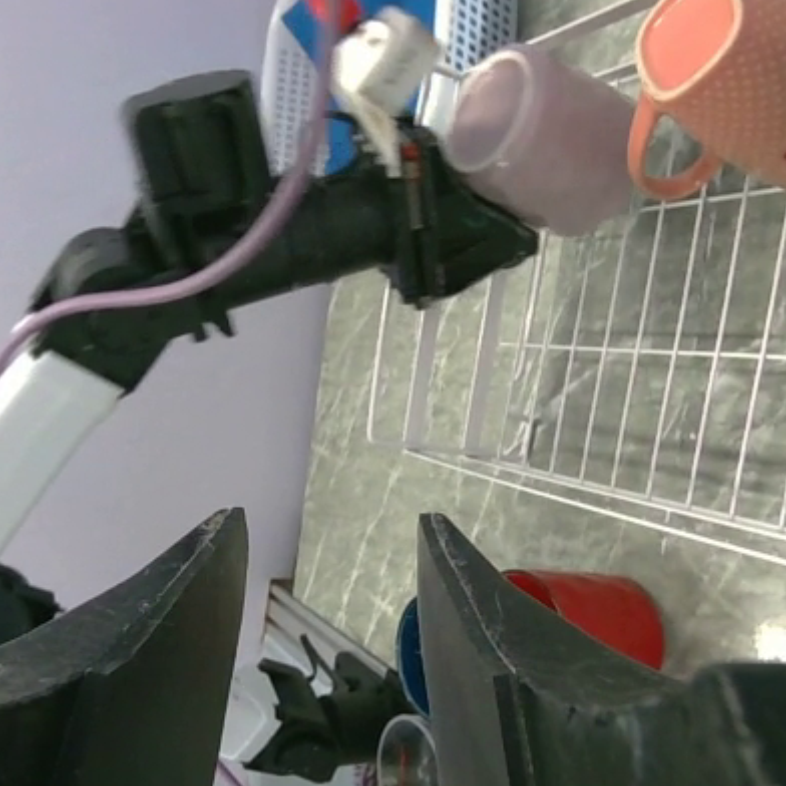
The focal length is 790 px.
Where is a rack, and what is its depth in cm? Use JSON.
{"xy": [690, 381], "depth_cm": 48.1}
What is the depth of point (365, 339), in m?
0.833
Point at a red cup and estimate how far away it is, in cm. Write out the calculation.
Position in the image: (606, 606)
Opposite edges: (532, 569), (664, 636)
Size in pixels = sqrt((664 - 532)**2 + (636 - 569)**2) = 148 px
Real size ~ 9.1 cm
Distance from the camera = focal length * real size / size in pixels = 790 * 9.1 / 148 = 48.6 cm
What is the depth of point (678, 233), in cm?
49.8
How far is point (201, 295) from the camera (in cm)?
41.1
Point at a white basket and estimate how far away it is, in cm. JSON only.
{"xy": [476, 1], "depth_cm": 60.4}
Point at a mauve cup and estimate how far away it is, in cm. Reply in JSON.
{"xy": [538, 131], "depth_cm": 41.5}
